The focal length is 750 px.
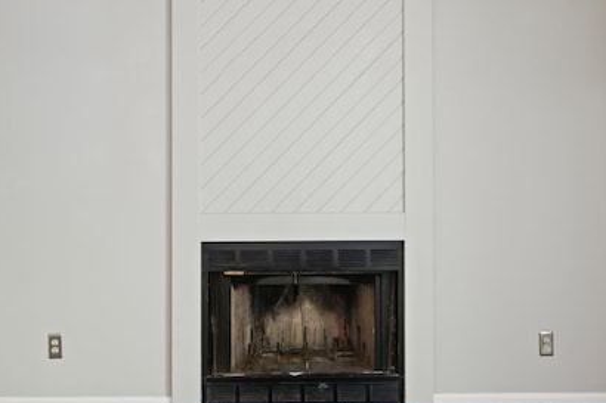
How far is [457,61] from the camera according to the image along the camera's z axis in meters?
3.75

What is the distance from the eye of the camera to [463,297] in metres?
3.78

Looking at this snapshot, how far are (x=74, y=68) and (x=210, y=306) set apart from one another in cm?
136

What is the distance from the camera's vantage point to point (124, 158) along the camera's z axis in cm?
373

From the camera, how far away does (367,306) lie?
3.82 m

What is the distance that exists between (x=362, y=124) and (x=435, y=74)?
0.45m

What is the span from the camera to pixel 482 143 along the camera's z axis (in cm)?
375

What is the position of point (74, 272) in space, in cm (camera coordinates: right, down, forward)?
(-114, 35, 374)

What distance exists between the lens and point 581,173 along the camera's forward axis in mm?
3747

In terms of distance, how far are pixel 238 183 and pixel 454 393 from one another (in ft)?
4.98

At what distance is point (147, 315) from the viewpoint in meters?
3.75

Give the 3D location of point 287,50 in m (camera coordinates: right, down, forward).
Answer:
(-0.08, -0.74, 3.70)

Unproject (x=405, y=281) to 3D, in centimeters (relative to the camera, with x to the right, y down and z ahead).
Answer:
(51, 40, 373)

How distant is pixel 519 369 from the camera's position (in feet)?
12.4

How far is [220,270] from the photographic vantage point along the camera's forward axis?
3744mm

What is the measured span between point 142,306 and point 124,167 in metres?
0.70

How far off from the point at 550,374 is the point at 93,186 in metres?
2.48

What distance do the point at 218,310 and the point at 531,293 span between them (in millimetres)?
1581
